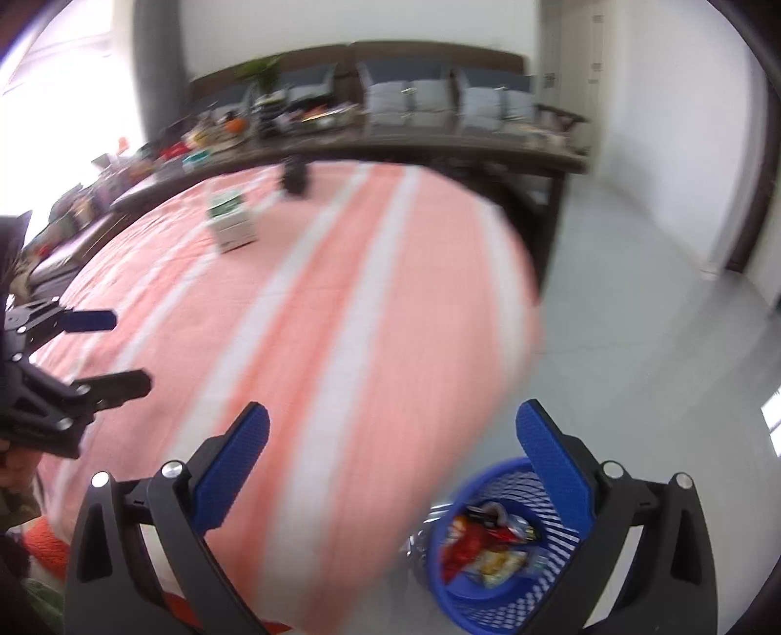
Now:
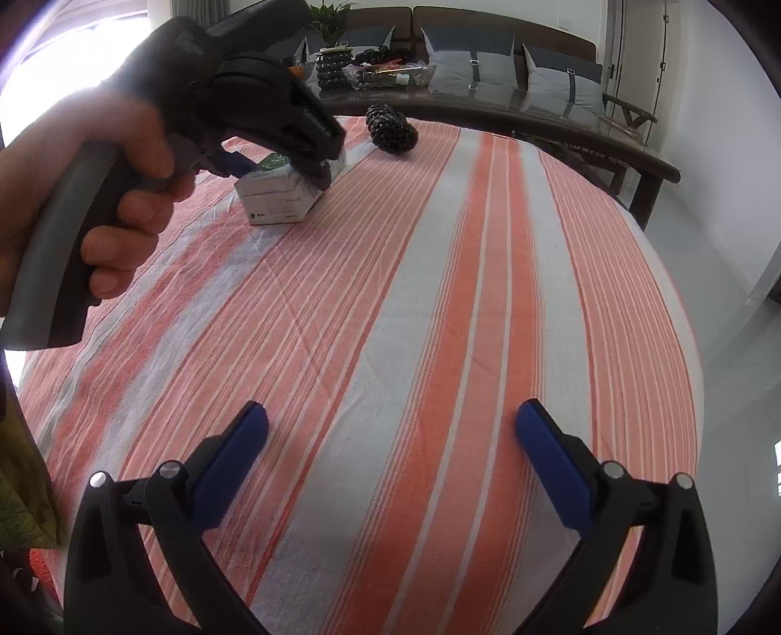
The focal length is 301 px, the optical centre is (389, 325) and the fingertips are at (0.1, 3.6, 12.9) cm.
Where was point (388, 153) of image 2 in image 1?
[294, 196]
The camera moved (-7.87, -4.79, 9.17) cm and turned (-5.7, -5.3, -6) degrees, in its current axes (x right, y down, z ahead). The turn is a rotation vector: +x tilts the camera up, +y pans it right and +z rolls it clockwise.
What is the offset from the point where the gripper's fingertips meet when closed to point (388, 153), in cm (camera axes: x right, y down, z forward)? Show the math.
In image 1: (294, 196)
Lens distortion: too large to triangulate
Depth by eye ≈ 27.0 cm
Right of the camera ≈ -0.1 cm
Down from the camera ≈ -17.5 cm
From the fingertips = (right, down, depth) - fingertips = (-0.1, -17.5, 27.0) - (0.1, 3.6, 12.9) = (-0.2, -21.1, 14.1) cm
Between the fingers? no
